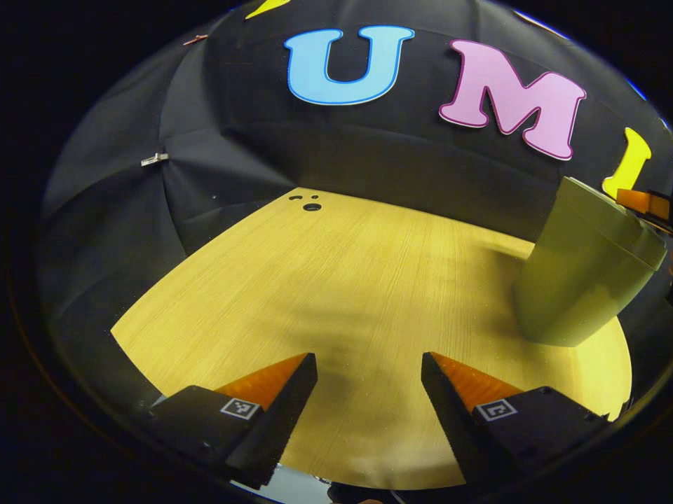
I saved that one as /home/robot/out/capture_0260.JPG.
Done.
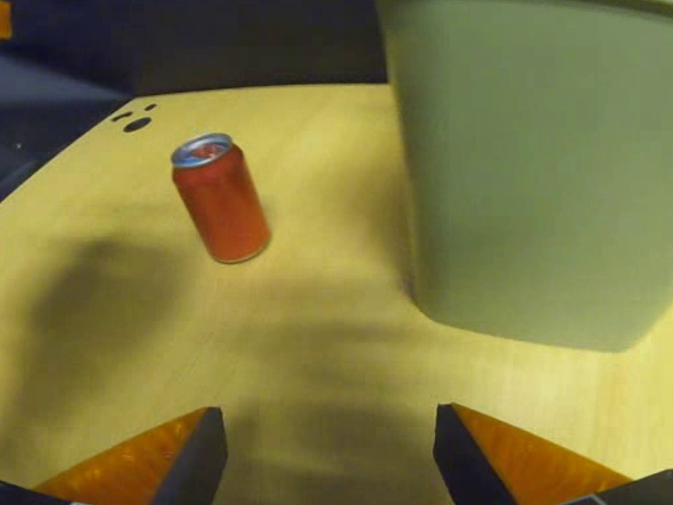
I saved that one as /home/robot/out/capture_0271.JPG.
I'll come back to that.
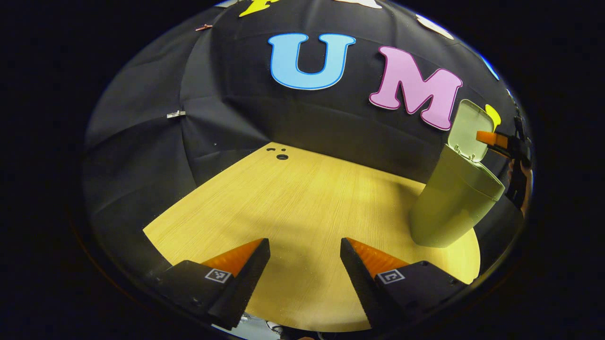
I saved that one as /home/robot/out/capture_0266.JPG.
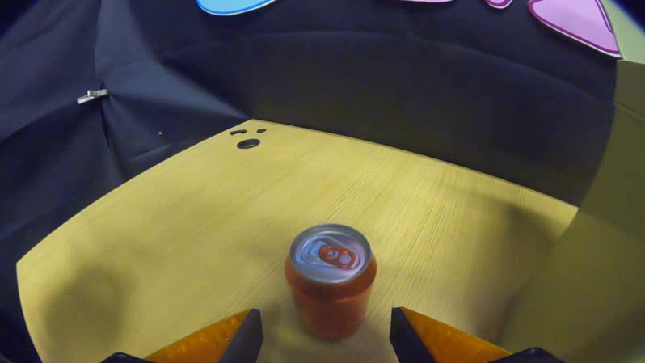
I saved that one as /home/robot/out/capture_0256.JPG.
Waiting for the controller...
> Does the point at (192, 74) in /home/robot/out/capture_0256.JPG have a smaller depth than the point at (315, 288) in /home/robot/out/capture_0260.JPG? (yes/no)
no
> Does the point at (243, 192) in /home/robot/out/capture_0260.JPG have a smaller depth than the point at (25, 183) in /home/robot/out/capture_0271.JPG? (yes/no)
no
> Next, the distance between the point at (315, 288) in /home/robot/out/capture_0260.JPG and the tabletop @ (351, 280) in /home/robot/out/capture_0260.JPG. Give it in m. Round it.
0.07 meters
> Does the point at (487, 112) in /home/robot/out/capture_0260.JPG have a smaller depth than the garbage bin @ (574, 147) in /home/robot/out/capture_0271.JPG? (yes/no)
no
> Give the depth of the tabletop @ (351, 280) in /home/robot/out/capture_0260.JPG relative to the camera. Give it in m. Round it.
0.40 meters
